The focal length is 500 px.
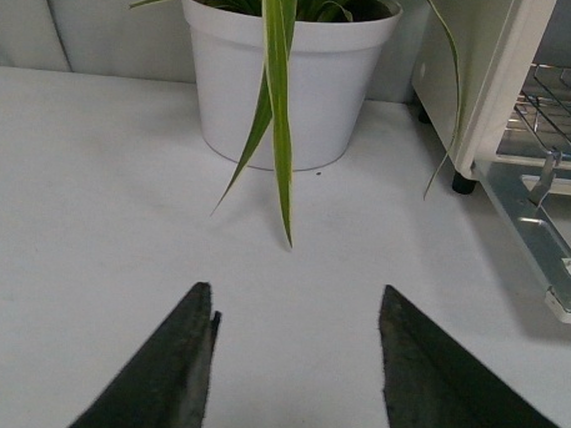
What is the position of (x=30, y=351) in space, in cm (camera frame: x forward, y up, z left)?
(25.3, -7.3, 13.5)

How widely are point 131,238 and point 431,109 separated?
1.009 feet

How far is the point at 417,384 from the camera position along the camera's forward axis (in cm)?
8.6

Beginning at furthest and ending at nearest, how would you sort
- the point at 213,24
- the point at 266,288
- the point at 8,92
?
the point at 8,92, the point at 213,24, the point at 266,288

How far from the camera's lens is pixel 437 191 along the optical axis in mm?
439

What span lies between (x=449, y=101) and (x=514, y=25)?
0.346ft

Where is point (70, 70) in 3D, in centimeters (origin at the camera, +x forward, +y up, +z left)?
(58.8, 17.7, 26.4)

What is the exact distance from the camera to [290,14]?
0.298 m

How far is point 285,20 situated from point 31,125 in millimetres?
303

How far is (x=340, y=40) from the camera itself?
354 millimetres

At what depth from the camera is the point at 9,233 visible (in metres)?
0.330

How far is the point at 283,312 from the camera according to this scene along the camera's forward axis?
29.7cm

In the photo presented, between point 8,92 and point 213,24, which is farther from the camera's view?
point 8,92

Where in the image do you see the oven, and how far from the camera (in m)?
(505,39), 0.341 m

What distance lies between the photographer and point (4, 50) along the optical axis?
57.2 cm

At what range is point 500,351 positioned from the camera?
292 mm

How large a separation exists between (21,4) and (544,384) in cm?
59.8

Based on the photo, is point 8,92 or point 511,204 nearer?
point 511,204
